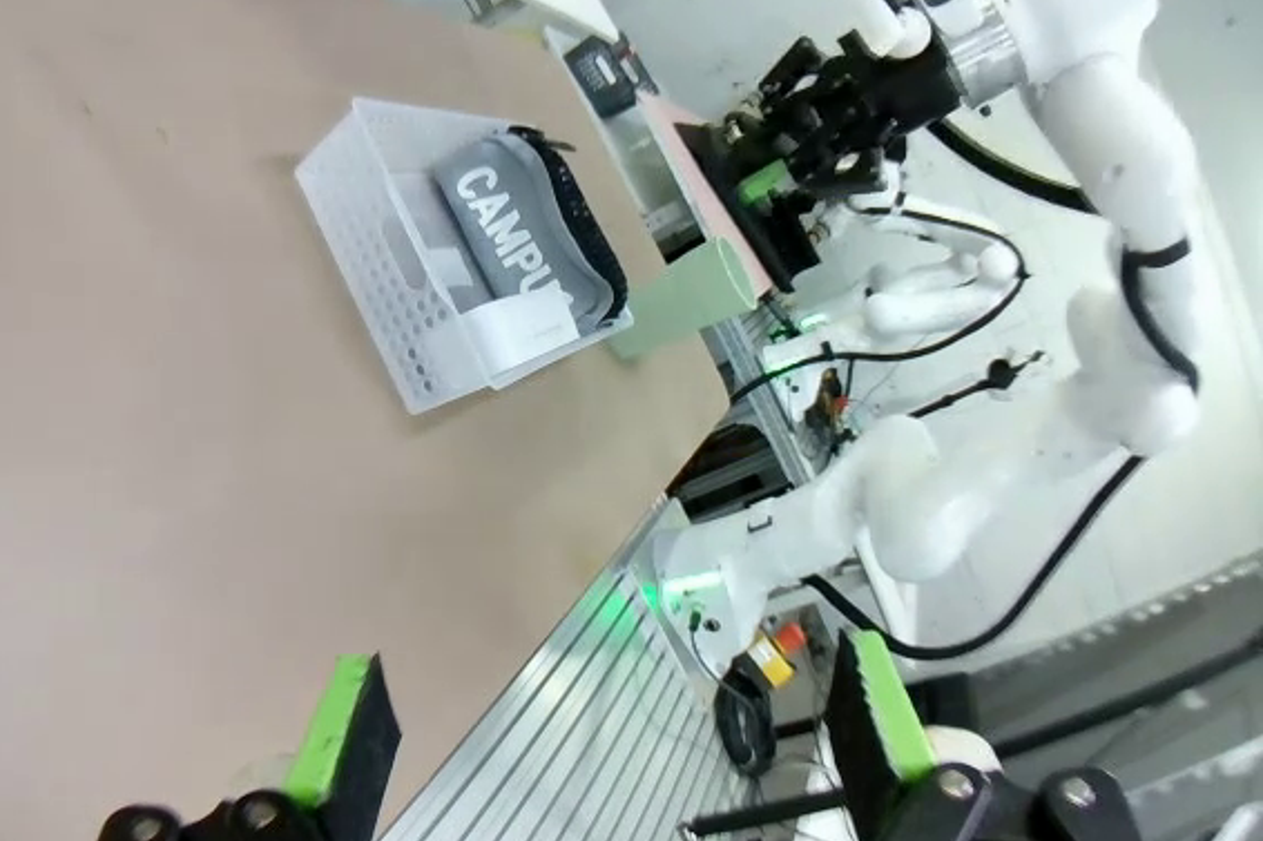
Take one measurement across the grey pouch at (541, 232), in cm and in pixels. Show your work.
Actual size ~ 10.6 cm
Opposite edges: (478, 263), (588, 210)
Size in the image = sqrt((588 - 478)**2 + (263 - 210)**2) = 122 px
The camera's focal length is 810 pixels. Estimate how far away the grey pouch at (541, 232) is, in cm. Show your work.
Distance = focal length * actual size / size in the image = 810 * 10.6 / 122 = 70.4 cm
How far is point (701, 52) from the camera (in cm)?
283.1
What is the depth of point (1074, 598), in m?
2.821
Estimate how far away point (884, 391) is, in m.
2.944
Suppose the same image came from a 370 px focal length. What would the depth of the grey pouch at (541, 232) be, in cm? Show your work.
Distance = focal length * actual size / size in the image = 370 * 10.6 / 122 = 32.1 cm
